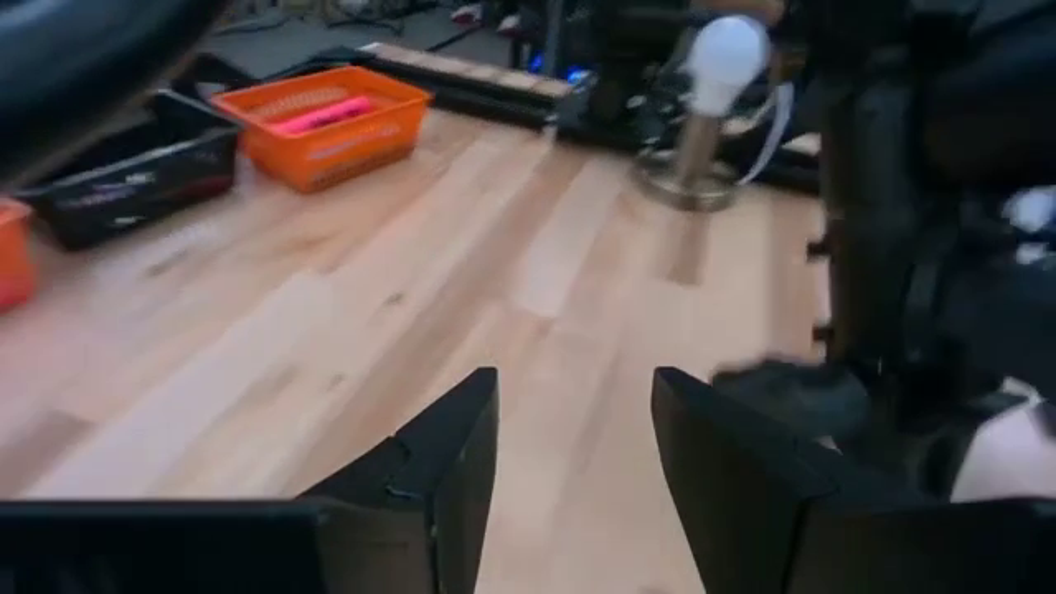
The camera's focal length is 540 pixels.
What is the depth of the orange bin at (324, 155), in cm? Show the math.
Physical size ≈ 15.9 cm
Edge pixels: (245, 147), (426, 108)
Size in pixels = √((426 - 245)² + (147 - 108)²) = 185 px
Depth = focal length × physical size / size in pixels = 540 × 15.9 / 185 = 46.4 cm
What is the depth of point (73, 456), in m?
0.244
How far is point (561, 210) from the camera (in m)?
0.467
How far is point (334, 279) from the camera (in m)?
0.363
